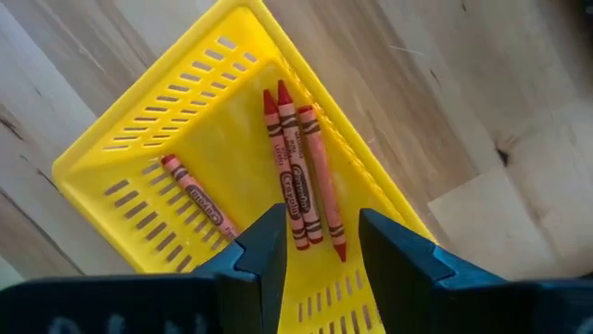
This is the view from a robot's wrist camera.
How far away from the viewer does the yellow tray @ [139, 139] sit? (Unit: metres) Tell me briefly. Around 0.144 metres.
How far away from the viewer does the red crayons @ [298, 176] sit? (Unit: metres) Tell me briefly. The depth is 0.163 metres.
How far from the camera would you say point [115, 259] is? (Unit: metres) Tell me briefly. Looks like 0.203 metres.
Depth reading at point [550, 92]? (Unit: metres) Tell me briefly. It's roughly 0.151 metres from the lens.
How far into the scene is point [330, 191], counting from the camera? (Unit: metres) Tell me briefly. Somewhere near 0.165 metres.
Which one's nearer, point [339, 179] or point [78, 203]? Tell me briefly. Point [78, 203], it seems.
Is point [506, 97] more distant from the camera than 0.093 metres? yes
